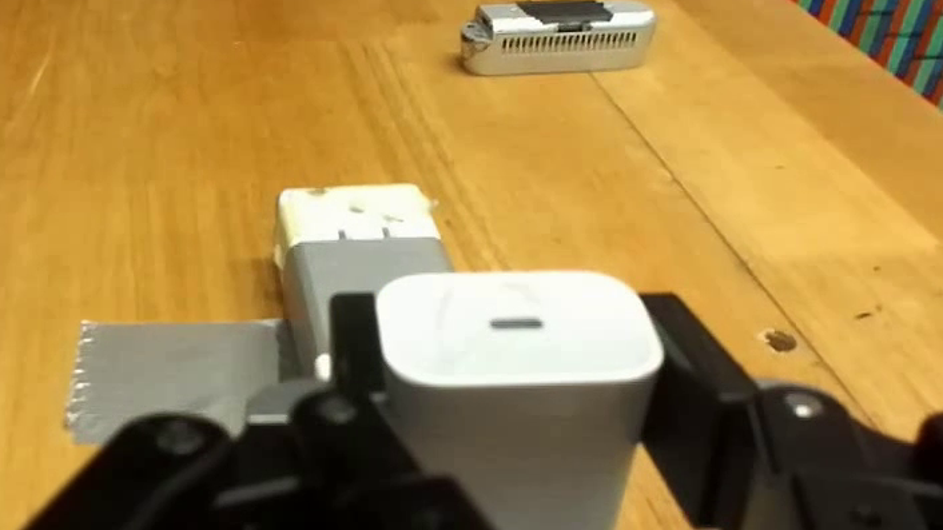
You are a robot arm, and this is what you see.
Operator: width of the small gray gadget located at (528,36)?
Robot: To grasp the small gray gadget located at (528,36), the gripper must open about 3.0 cm.
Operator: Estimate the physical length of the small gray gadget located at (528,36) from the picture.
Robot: Based on the photo, the length of the small gray gadget located at (528,36) is estimated at 8.7 cm.
